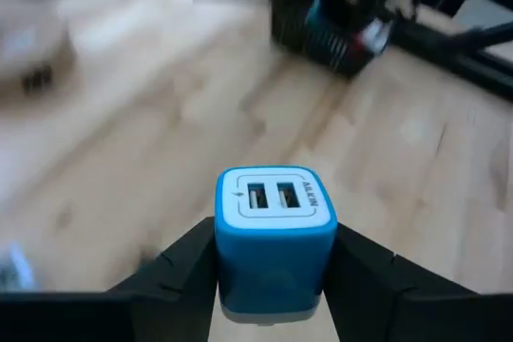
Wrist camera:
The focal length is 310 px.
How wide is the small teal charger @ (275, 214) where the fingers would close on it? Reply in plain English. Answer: Looks like 3.0 centimetres.
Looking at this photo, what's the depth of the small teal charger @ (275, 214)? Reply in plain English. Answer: Estimated at 7.9 centimetres.
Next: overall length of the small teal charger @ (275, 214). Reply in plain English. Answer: Roughly 4.7 centimetres at its longest.
